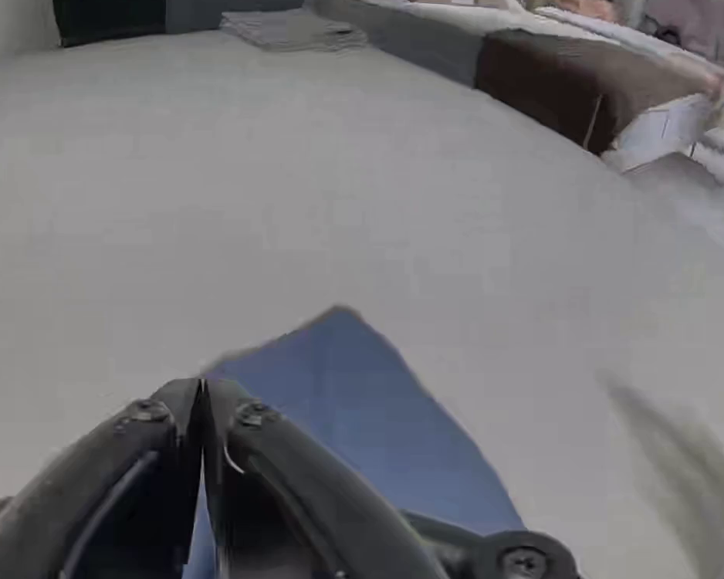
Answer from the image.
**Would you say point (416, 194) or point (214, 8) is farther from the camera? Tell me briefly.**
Looks like point (214, 8).

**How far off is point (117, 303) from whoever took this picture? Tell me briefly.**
Around 28.4 centimetres.

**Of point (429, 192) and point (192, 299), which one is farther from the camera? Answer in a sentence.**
Point (429, 192) is further away.

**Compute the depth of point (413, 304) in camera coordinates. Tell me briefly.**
Close to 34.6 centimetres.

